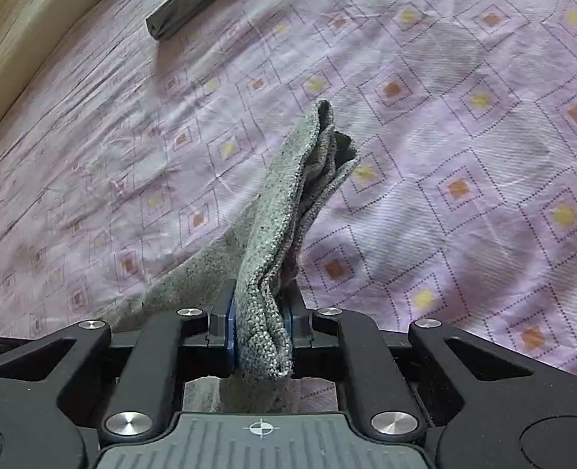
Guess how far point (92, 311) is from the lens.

around 37.2 cm

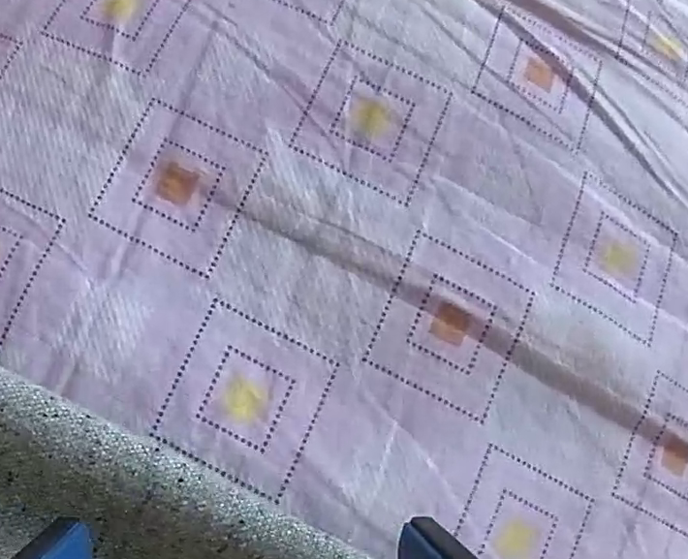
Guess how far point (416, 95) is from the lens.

around 19.5 cm

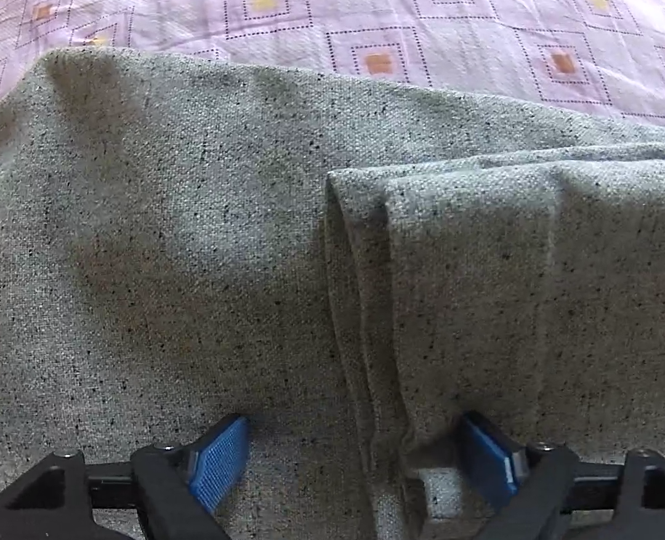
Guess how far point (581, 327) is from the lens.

around 12.5 cm

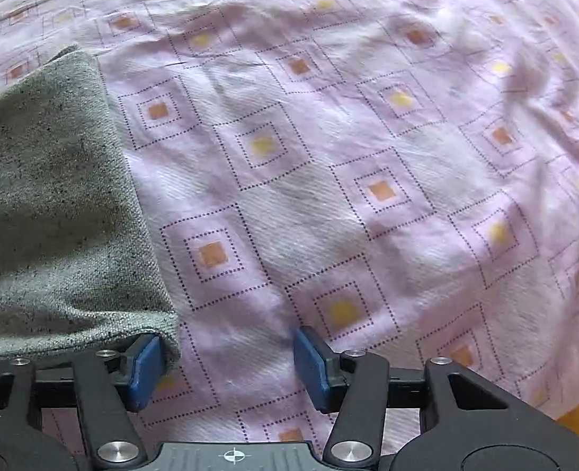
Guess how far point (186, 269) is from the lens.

around 16.2 cm

